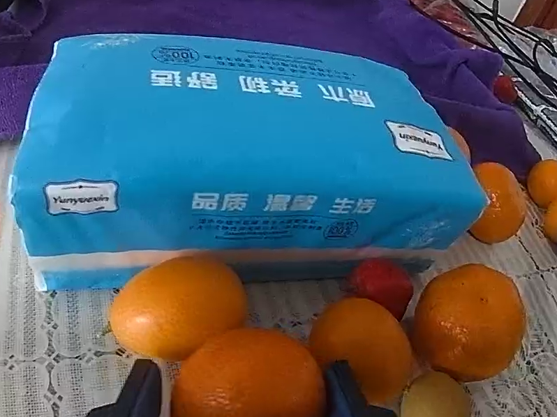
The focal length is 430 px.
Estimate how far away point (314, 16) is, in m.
0.327
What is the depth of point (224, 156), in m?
0.112
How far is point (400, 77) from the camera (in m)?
0.167
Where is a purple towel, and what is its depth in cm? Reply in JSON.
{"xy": [248, 8], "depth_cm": 31.0}
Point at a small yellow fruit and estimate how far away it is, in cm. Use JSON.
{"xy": [435, 407], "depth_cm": 12.4}
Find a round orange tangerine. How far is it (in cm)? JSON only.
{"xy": [248, 397], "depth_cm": 9.7}
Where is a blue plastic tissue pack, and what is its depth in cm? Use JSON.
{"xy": [240, 167], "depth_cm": 11.2}
